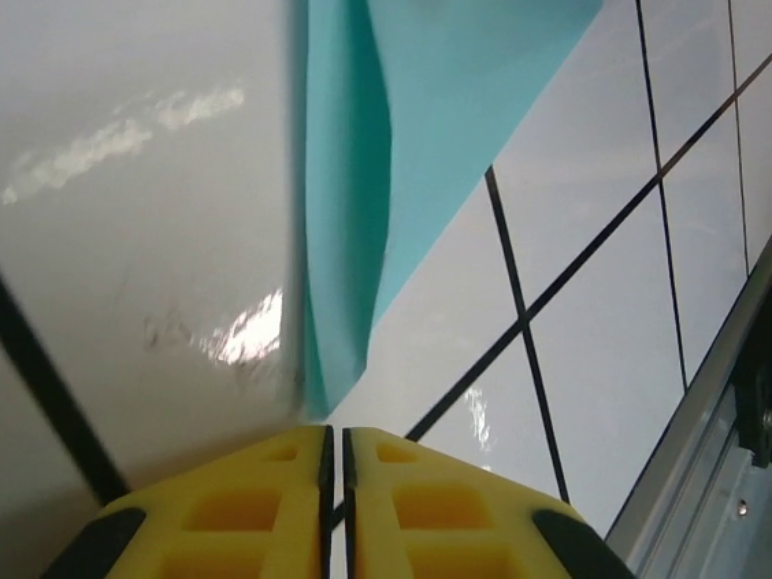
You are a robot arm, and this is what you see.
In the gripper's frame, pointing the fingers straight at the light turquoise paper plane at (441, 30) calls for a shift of 21 millimeters to the right and 64 millimeters up.
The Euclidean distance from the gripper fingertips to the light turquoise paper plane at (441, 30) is 86 millimeters.
